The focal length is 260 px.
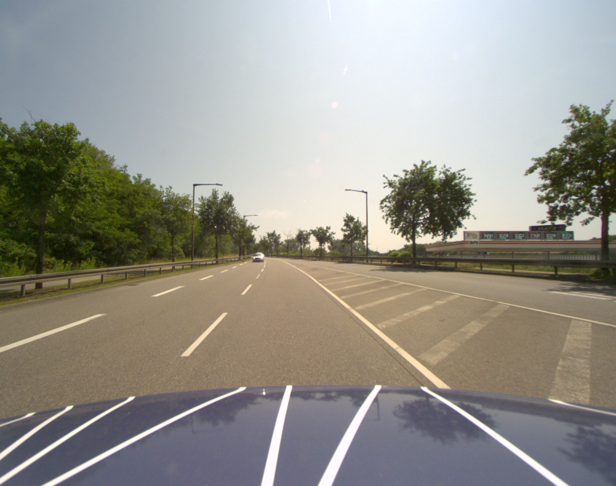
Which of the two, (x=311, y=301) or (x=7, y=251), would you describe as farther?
(x=7, y=251)

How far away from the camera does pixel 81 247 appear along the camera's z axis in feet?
62.1

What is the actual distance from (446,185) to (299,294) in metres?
17.7

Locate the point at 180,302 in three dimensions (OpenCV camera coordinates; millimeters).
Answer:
(-4586, 2123, 8943)

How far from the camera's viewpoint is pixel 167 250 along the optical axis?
114ft

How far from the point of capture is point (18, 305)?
764cm

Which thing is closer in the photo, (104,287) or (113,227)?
(104,287)

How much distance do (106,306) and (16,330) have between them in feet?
8.60

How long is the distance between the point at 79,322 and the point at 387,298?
358 inches

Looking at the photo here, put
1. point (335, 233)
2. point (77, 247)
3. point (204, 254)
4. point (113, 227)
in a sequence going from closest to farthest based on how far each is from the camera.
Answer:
point (77, 247) < point (113, 227) < point (204, 254) < point (335, 233)

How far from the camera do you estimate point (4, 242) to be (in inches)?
613

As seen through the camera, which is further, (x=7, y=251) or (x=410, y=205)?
(x=410, y=205)

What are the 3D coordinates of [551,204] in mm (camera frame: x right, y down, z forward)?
(12350, -1899, 14492)

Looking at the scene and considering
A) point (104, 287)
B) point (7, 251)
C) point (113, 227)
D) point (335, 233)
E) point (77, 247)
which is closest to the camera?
point (104, 287)

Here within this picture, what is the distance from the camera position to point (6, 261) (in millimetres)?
14162

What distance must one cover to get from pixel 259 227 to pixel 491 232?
3168 centimetres

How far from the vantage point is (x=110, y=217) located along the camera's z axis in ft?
66.6

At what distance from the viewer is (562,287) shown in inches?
435

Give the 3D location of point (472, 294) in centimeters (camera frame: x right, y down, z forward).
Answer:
(574, 185, 963)

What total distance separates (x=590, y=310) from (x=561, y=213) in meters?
9.29

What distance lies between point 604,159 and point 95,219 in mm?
30256

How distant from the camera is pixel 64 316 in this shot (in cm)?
694

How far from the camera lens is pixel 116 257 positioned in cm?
2140
